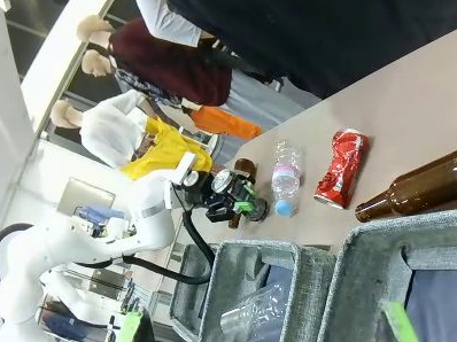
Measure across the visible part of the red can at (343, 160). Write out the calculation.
Physical size ≈ 12.7 cm
Edge pixels: (329, 205), (354, 129)
Size in the image = sqrt((354 - 329)^2 + (205 - 129)^2) = 80 px
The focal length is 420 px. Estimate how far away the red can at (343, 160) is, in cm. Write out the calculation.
Distance from the camera = focal length * physical size / size in the image = 420 * 12.7 / 80 = 66.7 cm
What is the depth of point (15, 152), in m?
4.733
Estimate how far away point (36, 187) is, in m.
5.511
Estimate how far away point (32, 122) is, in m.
5.085
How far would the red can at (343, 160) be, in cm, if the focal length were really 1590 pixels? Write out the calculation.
Distance from the camera = focal length * physical size / size in the image = 1590 * 12.7 / 80 = 252.4 cm
